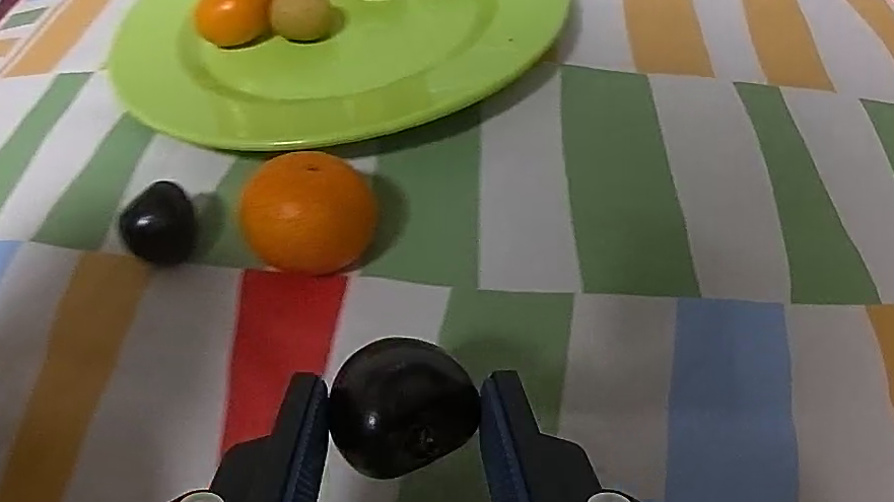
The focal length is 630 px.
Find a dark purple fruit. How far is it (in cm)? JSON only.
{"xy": [403, 406], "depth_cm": 10.8}
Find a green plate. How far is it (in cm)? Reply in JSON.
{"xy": [420, 54], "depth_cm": 26.0}
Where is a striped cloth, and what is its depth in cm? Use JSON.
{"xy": [775, 241], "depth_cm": 18.6}
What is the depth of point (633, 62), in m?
0.254
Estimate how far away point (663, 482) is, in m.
0.143
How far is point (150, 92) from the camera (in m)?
0.248
